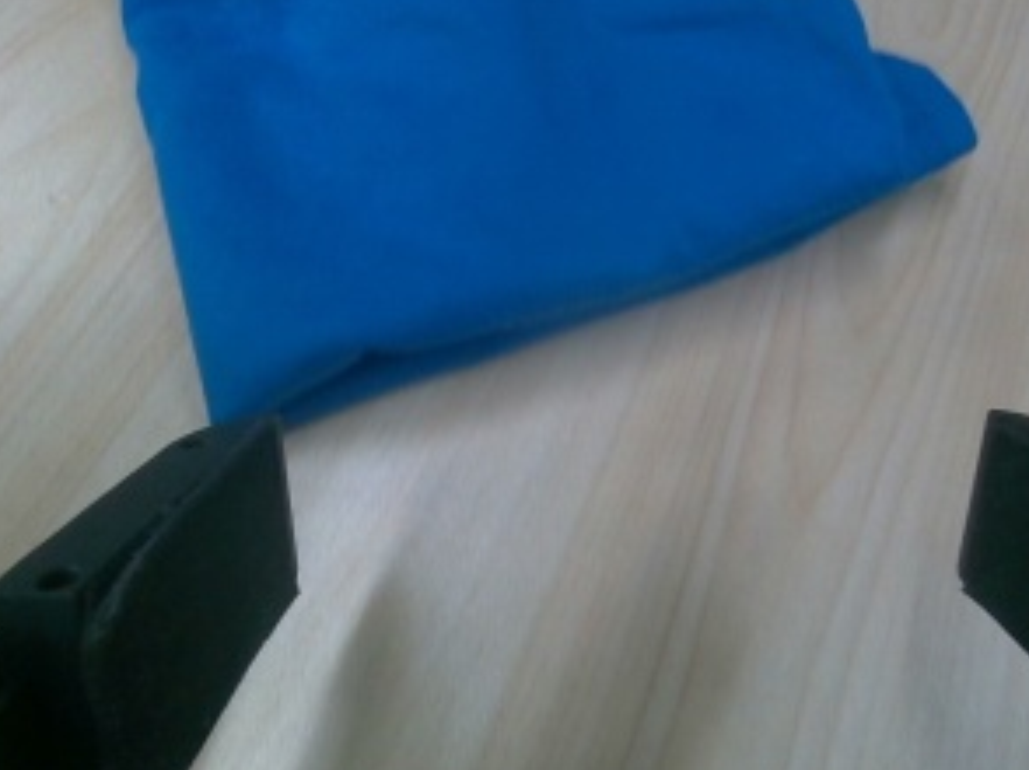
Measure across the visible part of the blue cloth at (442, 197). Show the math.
Actual size ≈ 14.2 cm
Endpoints: (166, 197), (876, 197)
Size in pixels = 876 - 166 = 710 px
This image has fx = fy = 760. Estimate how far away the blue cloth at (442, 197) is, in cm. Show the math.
Depth = focal length × actual size / size in pixels = 760 × 14.2 / 710 = 15.2 cm
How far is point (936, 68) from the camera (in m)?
0.19
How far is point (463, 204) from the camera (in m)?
0.15
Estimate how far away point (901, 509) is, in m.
0.14
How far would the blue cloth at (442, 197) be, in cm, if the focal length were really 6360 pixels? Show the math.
Depth = focal length × actual size / size in pixels = 6360 × 14.2 / 710 = 127.2 cm
